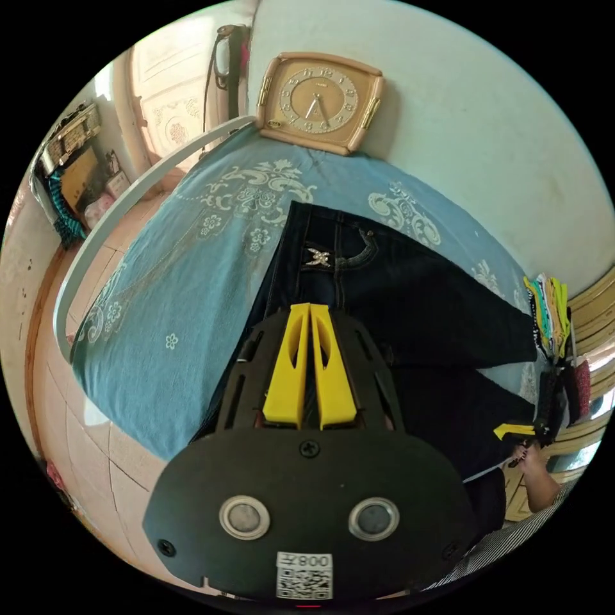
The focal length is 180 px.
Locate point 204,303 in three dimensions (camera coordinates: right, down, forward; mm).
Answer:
(-200, -18, 309)

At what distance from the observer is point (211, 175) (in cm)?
41.0

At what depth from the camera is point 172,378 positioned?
25.5 cm

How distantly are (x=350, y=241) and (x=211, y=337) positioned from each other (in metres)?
0.362

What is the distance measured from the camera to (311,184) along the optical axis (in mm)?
469

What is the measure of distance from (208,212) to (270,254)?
214 mm

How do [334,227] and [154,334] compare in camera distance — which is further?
[334,227]

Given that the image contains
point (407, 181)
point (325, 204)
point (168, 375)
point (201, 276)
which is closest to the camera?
point (168, 375)

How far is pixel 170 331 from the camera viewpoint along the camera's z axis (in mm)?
279

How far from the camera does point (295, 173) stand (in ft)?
1.563

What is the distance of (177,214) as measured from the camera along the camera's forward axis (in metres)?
0.351

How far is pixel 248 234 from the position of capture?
374 millimetres

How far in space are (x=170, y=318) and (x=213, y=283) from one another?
0.111m

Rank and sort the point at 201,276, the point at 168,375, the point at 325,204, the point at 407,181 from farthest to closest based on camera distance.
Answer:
the point at 407,181 > the point at 325,204 > the point at 201,276 > the point at 168,375

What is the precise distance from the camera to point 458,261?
0.499 m

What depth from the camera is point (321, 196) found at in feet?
1.504

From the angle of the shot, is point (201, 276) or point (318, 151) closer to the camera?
point (201, 276)

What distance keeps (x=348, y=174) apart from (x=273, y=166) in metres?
0.267

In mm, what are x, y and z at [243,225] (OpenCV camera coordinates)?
(-157, -205, 377)

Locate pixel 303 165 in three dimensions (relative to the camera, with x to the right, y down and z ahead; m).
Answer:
(-0.020, -0.510, 0.498)

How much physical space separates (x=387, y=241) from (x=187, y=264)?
0.484m

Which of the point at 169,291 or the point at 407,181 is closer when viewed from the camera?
the point at 169,291

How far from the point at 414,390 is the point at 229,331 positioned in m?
0.366
